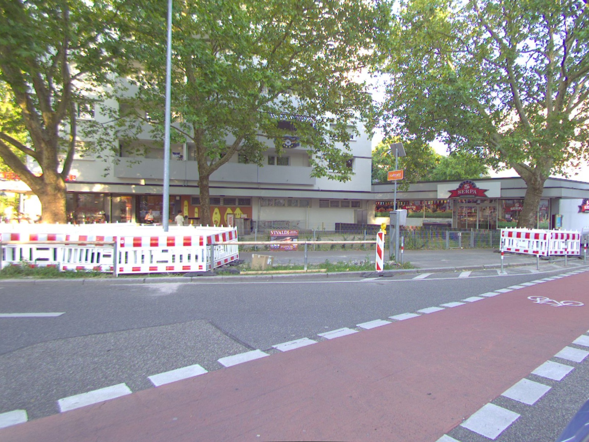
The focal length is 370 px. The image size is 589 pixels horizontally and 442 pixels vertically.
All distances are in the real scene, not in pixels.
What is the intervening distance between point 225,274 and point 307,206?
863 inches

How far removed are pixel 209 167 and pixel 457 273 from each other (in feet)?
54.5

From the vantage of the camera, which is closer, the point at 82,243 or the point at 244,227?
the point at 82,243

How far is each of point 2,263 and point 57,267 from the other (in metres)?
1.20

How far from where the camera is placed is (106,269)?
1119 cm

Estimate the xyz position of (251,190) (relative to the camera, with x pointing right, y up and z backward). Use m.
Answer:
(-3.23, 2.24, -27.61)

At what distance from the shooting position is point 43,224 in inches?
509

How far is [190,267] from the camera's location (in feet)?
30.5

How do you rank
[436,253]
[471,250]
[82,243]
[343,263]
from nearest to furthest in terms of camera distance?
[82,243]
[343,263]
[436,253]
[471,250]

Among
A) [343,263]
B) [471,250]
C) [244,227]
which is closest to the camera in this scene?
[343,263]

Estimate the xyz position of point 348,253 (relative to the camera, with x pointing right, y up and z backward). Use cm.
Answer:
(212, -123, -1417)

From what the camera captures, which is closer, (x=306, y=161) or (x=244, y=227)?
(x=244, y=227)

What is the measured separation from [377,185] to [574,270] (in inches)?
861

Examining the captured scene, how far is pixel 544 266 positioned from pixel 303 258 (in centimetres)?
810

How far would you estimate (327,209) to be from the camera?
3118cm

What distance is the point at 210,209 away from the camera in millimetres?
28646

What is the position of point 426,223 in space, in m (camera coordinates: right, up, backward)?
(10.37, -0.16, -28.26)

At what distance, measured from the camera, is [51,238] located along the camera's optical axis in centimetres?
930

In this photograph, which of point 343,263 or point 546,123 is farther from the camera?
point 546,123

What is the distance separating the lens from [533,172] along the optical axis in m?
21.1

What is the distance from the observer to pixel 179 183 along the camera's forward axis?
28.0m

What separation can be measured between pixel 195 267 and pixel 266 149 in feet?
73.1

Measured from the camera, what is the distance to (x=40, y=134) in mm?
14699
